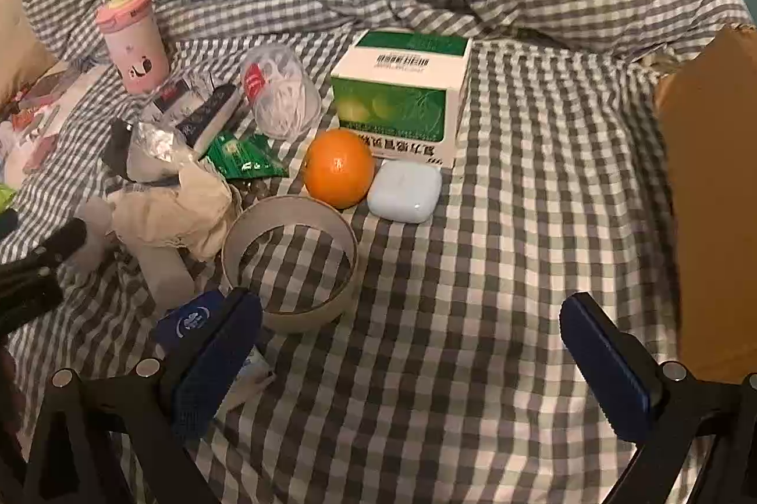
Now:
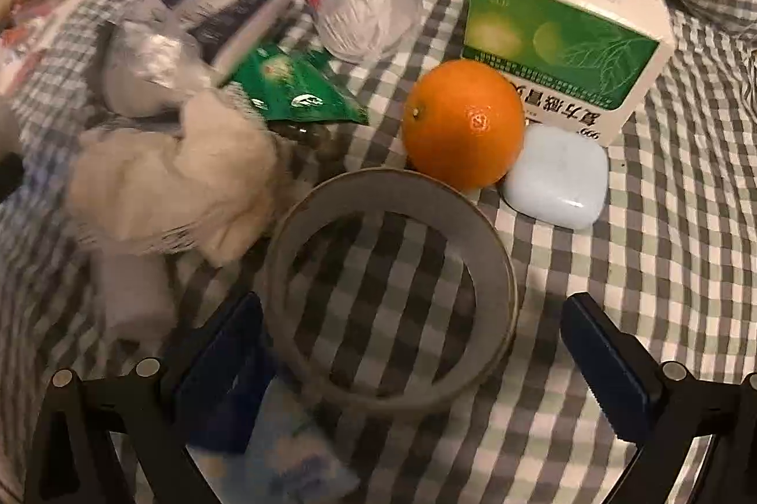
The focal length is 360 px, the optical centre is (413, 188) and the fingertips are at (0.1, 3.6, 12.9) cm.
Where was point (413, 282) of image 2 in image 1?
[311, 262]
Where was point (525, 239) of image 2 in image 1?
[384, 233]
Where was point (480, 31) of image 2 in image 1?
[344, 108]
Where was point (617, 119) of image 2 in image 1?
[448, 147]
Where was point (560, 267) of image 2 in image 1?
[406, 247]
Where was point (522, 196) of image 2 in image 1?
[378, 207]
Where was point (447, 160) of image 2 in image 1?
[323, 189]
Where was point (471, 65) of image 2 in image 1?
[335, 132]
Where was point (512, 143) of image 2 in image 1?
[364, 175]
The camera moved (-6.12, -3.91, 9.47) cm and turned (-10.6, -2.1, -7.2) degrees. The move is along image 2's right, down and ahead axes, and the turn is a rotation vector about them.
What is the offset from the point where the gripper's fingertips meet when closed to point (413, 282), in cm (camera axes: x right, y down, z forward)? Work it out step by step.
In image 1: (311, 262)
Lens distortion: small
With the camera's turn undone = (311, 262) rotated by (10.6, 2.1, 7.2) degrees = (323, 182)
Parallax in y = 182 - 282 = -100 px
Pixels from centre = 182 - 188 = -6 px
Depth = (focal length · move down - pixels from centre · move ahead) / parallax = (360 · (-3.91) - (-6) · 9.47) / (-100) = (-1407.6 - (-56.82)) / (-100) = -1350.78 / (-100) = 13.5 cm
Right of the camera = (x - centre x) · depth / focal length = (413 - 413) · 13.5 / 360 = 0.0 cm
Down from the camera = (y - centre y) · depth / focal length = (282 - 188) · 13.5 / 360 = 3.5 cm
From the fingertips = (right, down, depth) - fingertips = (0.0, 3.5, 13.5) - (0.1, 3.6, 12.9) = (-0.1, -0.1, 0.6) cm
Between the fingers? maybe
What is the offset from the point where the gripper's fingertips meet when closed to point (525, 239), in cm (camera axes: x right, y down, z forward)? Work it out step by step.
In image 1: (384, 233)
Lens distortion: small
With the camera's turn undone = (384, 233) rotated by (10.6, 2.1, 7.2) degrees = (396, 163)
Parallax in x = 396 - 525 = -129 px
Pixels from centre = 396 - 413 = -17 px
Depth = (focal length · move right - pixels from centre · move ahead) / parallax = (360 · (-6.12) - (-17) · 9.47) / (-129) = (-2203.2 - (-160.99)) / (-129) = -2042.21 / (-129) = 15.8 cm
Right of the camera ≈ 5.1 cm
Down from the camera ≈ 2.3 cm
From the fingertips = (right, down, depth) - fingertips = (5.1, 2.3, 15.8) - (0.1, 3.6, 12.9) = (5.0, -1.3, 2.9) cm
Between the fingers? no
